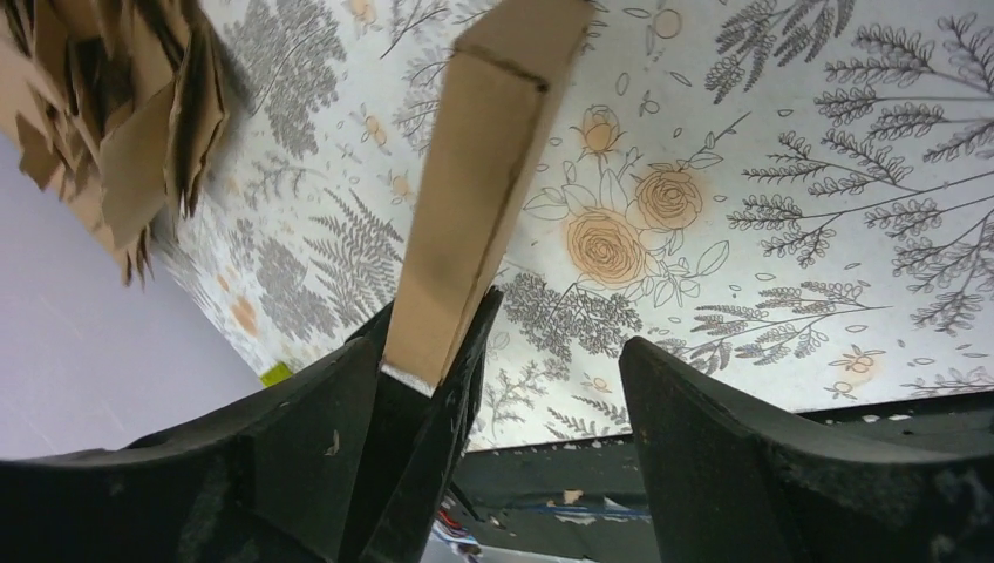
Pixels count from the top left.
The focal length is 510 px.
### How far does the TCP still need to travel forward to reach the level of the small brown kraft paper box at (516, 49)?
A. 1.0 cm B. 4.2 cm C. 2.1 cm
B

